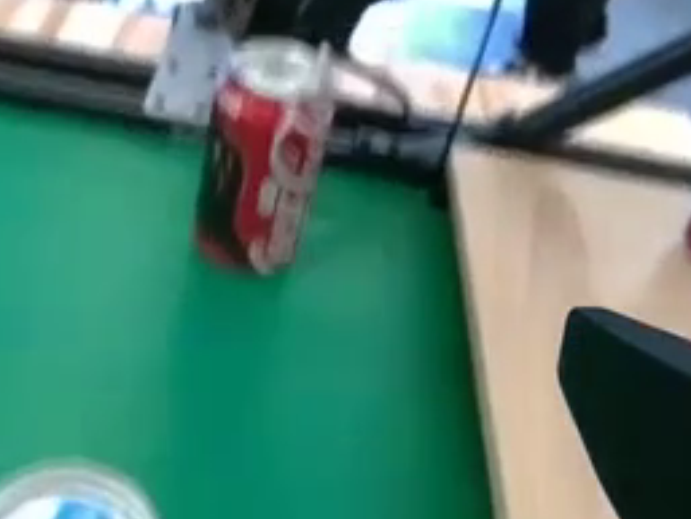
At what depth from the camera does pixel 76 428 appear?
1.358 ft

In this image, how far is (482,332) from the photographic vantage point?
47.3cm

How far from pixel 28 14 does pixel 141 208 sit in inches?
9.69

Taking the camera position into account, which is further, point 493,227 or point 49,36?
point 49,36

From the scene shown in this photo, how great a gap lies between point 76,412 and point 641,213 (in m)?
0.379

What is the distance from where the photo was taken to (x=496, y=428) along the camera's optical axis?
0.423 metres

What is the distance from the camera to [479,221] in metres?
0.553

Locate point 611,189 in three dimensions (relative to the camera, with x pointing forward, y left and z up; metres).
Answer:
(0.616, -0.170, 0.048)

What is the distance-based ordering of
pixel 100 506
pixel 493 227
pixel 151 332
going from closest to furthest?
pixel 100 506, pixel 151 332, pixel 493 227

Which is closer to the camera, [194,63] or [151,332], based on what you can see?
[151,332]

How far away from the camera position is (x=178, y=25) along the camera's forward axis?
673 mm

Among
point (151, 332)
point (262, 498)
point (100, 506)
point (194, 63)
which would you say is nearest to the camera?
point (100, 506)

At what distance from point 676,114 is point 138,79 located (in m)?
0.453

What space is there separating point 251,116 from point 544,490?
0.221m

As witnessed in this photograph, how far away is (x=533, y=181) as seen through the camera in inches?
23.80

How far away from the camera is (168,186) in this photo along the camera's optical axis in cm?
57.2

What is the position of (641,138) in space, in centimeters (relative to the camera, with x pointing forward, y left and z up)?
(71.4, -21.9, 9.4)

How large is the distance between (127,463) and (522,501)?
0.576 ft

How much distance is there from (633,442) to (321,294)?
434 millimetres

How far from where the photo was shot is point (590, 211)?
1.935 ft

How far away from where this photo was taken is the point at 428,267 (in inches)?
22.82

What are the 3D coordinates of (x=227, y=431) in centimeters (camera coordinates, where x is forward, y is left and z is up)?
(44.1, 6.1, -8.6)

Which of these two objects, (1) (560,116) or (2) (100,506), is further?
(1) (560,116)
